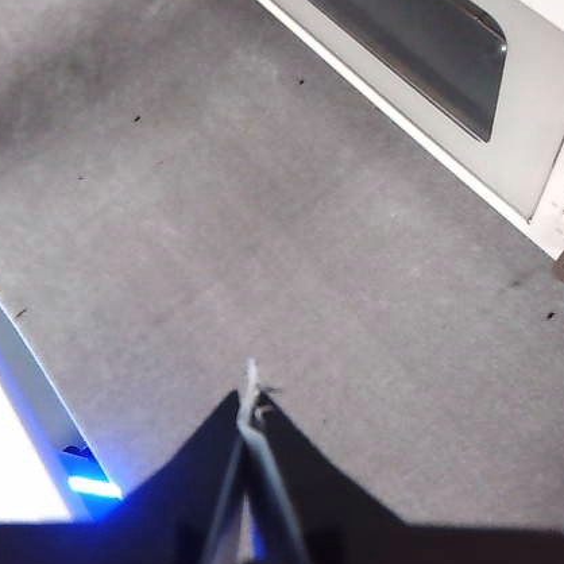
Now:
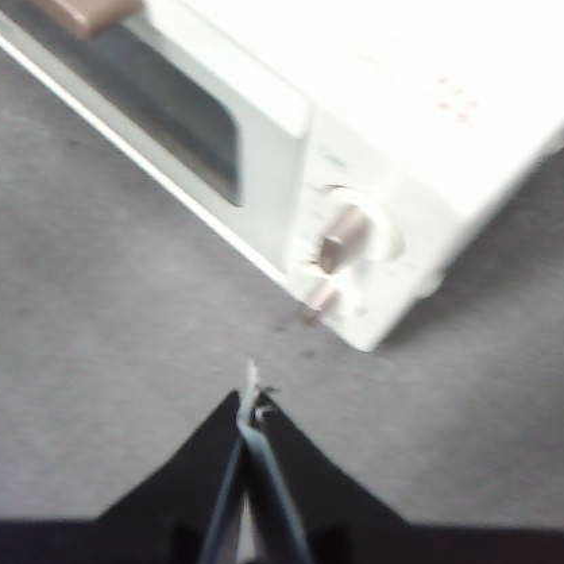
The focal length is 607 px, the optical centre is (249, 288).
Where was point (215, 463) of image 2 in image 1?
on the gripper
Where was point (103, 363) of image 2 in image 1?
[321, 303]
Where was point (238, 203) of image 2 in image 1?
[484, 137]
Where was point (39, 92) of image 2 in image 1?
[272, 29]
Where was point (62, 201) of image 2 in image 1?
[289, 140]
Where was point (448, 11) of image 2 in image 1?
out of view
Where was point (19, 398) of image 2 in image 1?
[242, 329]
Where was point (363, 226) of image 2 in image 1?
out of view
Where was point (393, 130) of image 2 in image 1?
out of view
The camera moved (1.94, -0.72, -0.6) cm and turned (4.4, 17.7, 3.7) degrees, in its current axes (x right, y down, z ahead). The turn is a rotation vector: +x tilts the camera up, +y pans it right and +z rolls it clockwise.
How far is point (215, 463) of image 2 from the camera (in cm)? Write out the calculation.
Same point in image 1: it moves with the camera, so can't triangulate
Depth by eye ≈ 9.6 cm
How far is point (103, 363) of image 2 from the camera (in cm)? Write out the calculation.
Same point in image 1: (321, 303)
Lens distortion: small
With the camera's turn undone = (321, 303) rotated by (-4.4, -17.7, -3.7) degrees = (134, 352)
Shift in x = 134 − 103 = 31 px
Pixels from centre = 134 − 249 = -115 px
Depth = (focal length × move right − pixels from centre × move ahead) ÷ shift = (607 × 1.94 − (-115) × (-0.6)) ÷ 31 = (1177.58 − 69) ÷ 31 = 1108.58 ÷ 31 = 35.8 cm
